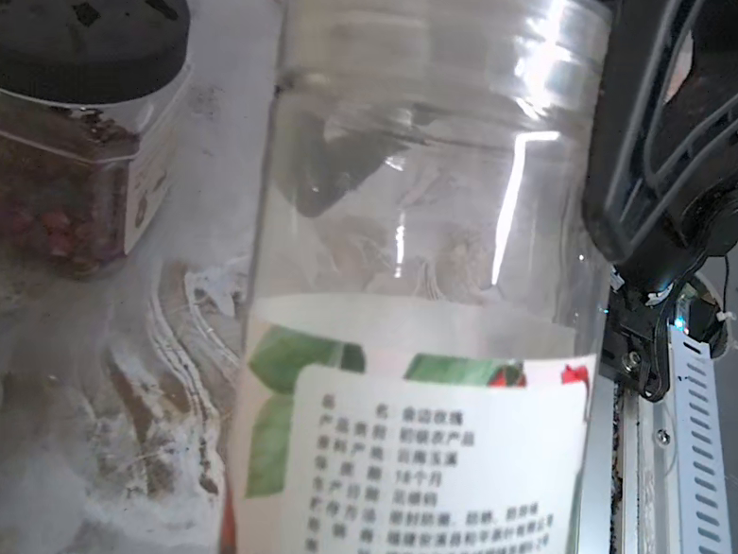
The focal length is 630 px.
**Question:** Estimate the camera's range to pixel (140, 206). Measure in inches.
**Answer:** Measured from the camera, pixel (140, 206) is 12.9 in away.

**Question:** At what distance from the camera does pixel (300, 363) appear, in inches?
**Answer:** The estimated depth of pixel (300, 363) from the camera is 3.6 in.

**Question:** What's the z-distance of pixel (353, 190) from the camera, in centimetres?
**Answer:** Looking through the camera, pixel (353, 190) is about 9.3 cm away.

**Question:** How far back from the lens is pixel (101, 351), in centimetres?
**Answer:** The estimated depth of pixel (101, 351) from the camera is 32.7 cm.

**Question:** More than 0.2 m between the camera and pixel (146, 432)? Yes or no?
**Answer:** Yes.

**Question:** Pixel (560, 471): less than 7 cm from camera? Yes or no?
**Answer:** No.

